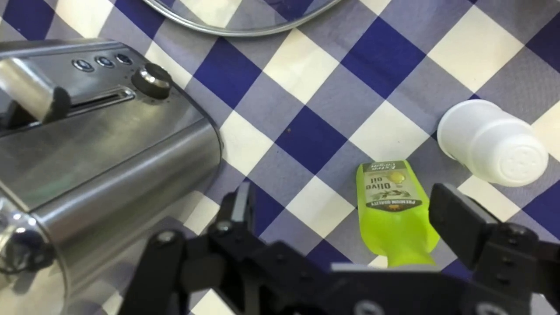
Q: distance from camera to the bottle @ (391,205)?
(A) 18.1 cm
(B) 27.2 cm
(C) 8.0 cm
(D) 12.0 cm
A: A
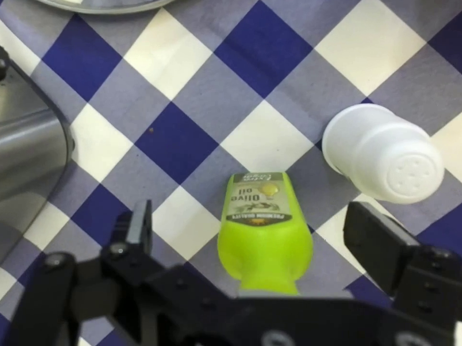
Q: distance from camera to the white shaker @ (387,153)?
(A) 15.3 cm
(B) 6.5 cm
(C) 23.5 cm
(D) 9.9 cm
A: A
